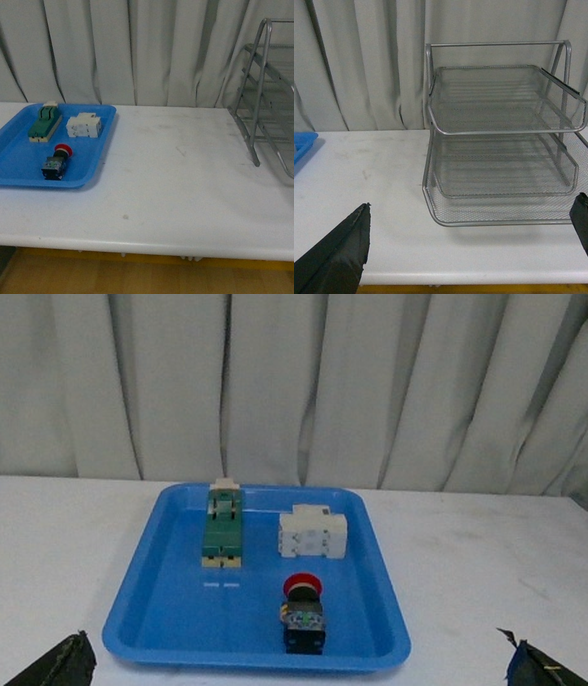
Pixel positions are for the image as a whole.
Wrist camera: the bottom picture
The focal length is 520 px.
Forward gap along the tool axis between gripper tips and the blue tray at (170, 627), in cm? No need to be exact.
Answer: 30 centimetres.
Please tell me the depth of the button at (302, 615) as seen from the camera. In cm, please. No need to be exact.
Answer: 46 centimetres.
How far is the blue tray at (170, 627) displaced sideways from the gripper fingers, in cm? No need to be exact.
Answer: Left by 8 centimetres.
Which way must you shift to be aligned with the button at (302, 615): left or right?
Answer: Right.
